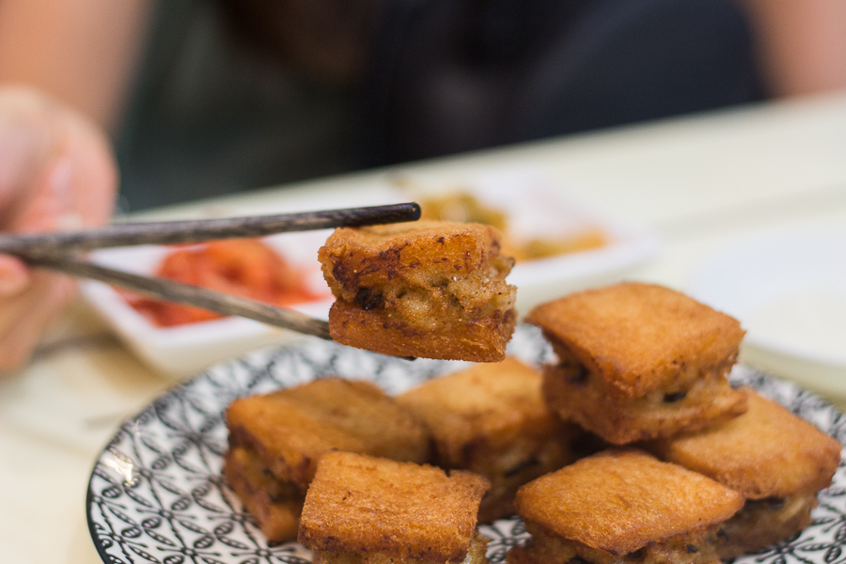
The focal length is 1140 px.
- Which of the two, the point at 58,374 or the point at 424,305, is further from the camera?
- The point at 58,374.
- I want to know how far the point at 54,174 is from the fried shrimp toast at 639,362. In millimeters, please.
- About 215 millimeters.
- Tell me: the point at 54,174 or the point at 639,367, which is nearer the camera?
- The point at 639,367.
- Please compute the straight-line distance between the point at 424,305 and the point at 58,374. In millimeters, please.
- About 155 millimeters.
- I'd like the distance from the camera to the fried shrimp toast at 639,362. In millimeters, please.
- About 251 millimeters.
